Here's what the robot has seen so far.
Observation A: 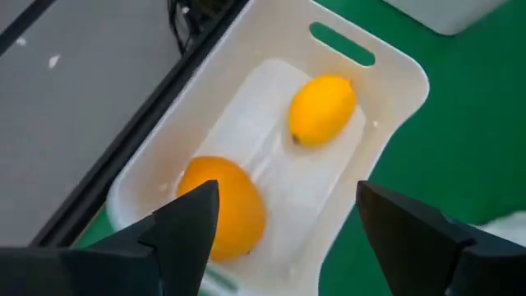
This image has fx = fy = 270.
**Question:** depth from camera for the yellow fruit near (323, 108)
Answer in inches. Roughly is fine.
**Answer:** 8 inches

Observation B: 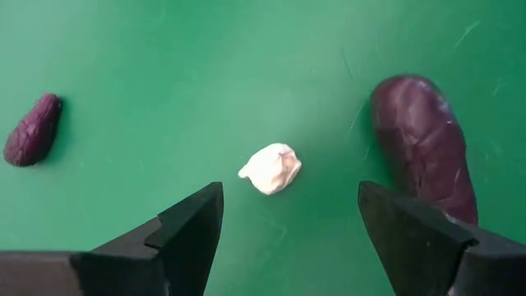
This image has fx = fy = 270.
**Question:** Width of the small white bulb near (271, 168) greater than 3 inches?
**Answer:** Nope

